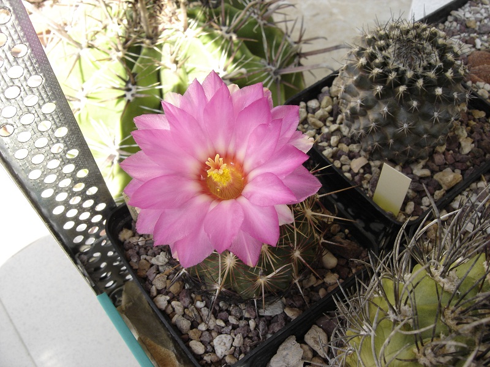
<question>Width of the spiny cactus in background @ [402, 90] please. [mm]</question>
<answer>59 millimetres</answer>
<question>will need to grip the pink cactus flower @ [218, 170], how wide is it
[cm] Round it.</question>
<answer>7 centimetres</answer>
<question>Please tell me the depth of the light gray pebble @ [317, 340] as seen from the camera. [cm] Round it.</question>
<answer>31 centimetres</answer>
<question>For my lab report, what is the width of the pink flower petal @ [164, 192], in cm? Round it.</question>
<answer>1 centimetre</answer>
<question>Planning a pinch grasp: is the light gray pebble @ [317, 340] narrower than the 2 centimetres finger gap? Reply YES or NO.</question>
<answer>YES</answer>
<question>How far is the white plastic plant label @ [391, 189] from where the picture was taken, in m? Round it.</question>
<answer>0.33 metres</answer>
